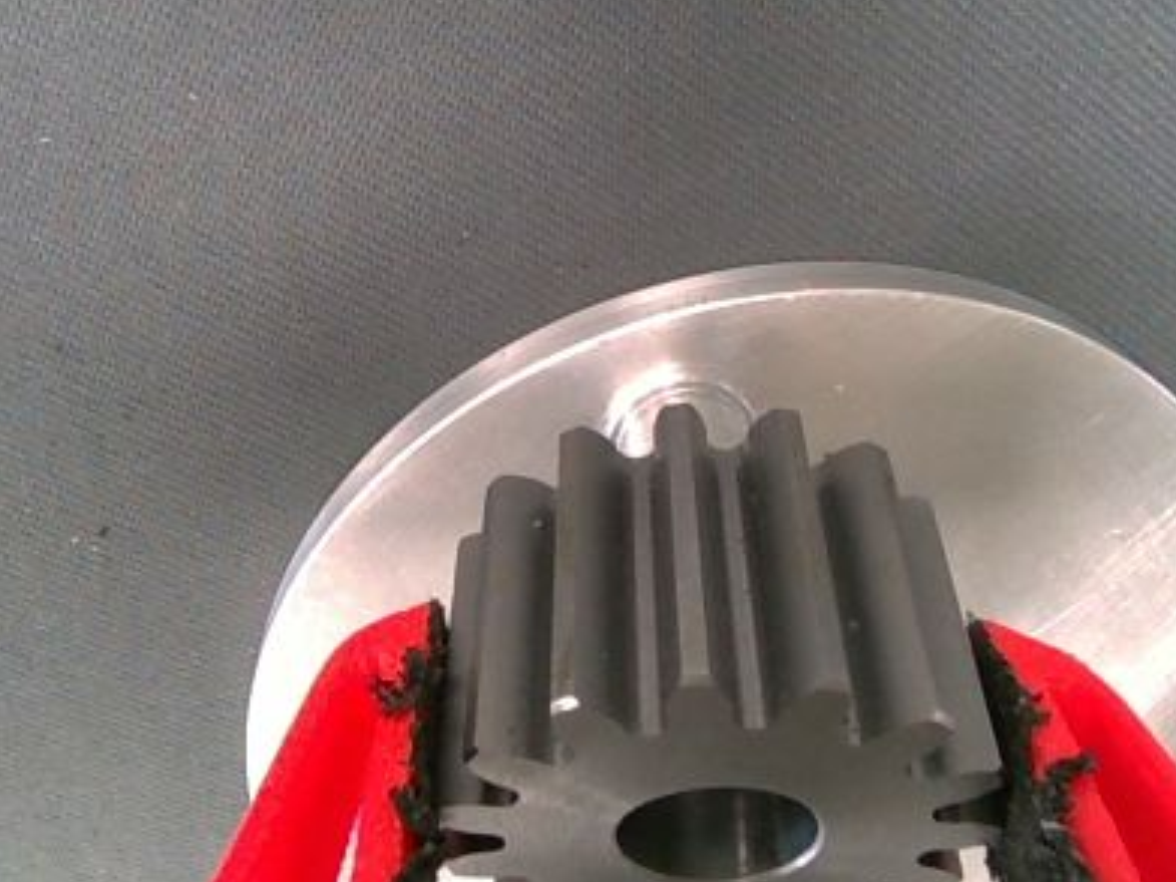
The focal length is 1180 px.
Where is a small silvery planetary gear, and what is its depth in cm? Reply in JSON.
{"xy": [717, 720], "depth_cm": 7.7}
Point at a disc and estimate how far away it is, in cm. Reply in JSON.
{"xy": [1099, 525], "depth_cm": 14.0}
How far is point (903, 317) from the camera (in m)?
0.12
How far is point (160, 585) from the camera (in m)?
0.14
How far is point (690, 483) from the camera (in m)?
0.09
